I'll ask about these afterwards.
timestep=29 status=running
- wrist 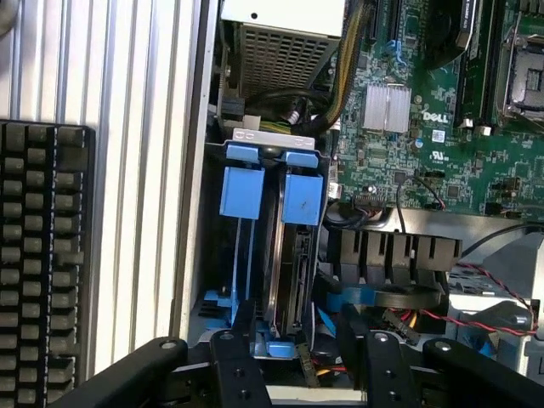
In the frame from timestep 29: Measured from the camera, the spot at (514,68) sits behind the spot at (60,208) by 1.8 inches.
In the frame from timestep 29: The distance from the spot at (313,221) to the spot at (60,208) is 9.2 inches.
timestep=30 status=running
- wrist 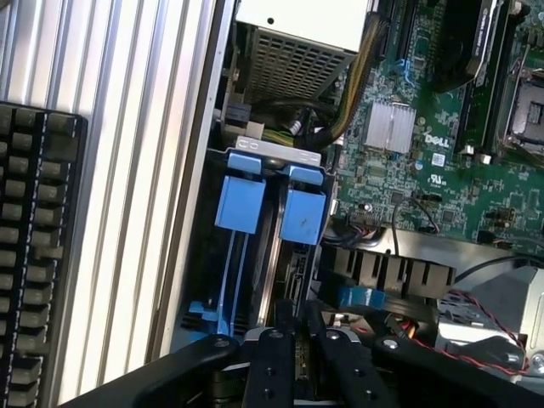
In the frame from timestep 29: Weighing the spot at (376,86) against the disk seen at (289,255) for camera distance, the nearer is the disk seen at (289,255).
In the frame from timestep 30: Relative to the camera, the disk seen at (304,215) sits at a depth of 6.9 inches.
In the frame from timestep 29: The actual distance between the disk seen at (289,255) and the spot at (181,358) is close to 4.1 inches.
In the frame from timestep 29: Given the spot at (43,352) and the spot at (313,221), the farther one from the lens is the spot at (43,352).
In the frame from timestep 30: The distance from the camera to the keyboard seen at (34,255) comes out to 11.2 inches.
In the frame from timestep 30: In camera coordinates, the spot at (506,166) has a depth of 13.5 inches.
